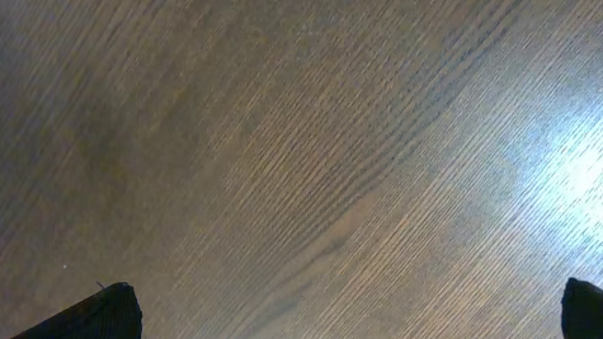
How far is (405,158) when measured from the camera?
245 mm

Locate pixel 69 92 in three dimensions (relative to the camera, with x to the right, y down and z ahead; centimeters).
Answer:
(-14.0, -4.7, 25.8)

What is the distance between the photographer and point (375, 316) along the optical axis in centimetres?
26.5

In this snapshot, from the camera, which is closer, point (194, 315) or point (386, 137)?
point (386, 137)

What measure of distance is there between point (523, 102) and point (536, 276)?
0.110 m

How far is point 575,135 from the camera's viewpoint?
0.233 meters

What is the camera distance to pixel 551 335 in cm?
25.6

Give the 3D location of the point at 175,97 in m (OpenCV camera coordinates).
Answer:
(-0.075, -0.044, 0.253)

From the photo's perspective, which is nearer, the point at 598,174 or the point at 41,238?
the point at 598,174

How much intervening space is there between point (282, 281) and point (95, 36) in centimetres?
18.7

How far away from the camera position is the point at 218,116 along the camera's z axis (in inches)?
9.92

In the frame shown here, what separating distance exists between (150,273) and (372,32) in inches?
8.06

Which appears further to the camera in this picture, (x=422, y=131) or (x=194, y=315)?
(x=194, y=315)

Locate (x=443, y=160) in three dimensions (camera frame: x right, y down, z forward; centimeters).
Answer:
(8.6, -0.5, 24.3)

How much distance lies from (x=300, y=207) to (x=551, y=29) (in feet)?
0.597

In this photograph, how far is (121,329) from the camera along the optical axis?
0.092 metres

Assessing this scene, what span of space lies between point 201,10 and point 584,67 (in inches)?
8.96

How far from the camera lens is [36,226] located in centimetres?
27.6

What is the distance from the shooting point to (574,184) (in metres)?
0.238

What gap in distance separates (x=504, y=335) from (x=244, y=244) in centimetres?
17.8

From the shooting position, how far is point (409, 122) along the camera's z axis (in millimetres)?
241
